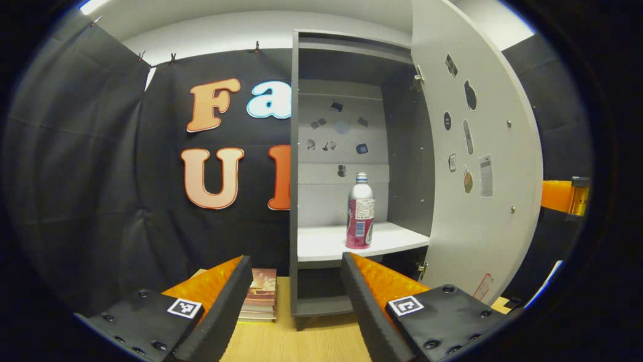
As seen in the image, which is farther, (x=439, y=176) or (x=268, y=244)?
(x=268, y=244)

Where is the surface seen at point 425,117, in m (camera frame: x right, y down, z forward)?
(0.294, -0.192, 0.466)

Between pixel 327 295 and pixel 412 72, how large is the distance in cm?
78.9

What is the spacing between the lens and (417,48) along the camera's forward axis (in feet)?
1.30

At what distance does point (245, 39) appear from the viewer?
0.80 m

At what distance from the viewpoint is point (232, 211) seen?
0.77 metres

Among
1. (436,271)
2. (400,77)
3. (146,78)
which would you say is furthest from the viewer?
(146,78)

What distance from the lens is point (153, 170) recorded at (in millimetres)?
692

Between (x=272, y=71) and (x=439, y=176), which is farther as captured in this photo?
(x=272, y=71)

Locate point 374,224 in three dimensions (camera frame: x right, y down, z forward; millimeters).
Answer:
(193, 179, 680)

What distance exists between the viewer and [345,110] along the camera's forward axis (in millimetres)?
697

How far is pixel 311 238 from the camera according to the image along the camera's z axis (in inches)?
20.15

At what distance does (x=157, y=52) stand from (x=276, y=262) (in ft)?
5.42

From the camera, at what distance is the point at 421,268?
429mm

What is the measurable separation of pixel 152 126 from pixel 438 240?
1.26 metres

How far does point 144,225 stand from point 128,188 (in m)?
0.23

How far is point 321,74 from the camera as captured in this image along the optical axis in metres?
0.61
